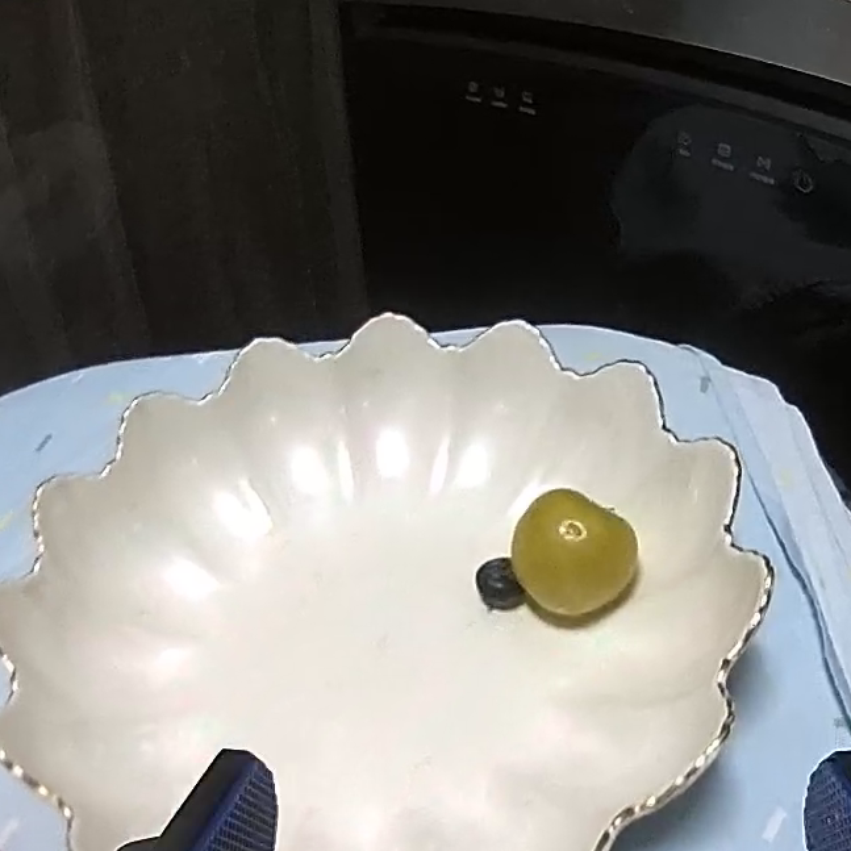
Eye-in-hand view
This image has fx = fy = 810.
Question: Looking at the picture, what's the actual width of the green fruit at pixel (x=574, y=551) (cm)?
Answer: 4.8 centimeters

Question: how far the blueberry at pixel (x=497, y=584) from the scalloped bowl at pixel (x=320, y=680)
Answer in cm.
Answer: 8.0 centimeters

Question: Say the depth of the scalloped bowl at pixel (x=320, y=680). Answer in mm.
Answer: 307 millimeters

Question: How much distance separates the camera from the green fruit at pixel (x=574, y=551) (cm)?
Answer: 29.7 centimeters

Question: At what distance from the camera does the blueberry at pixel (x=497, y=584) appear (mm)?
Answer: 322 millimeters

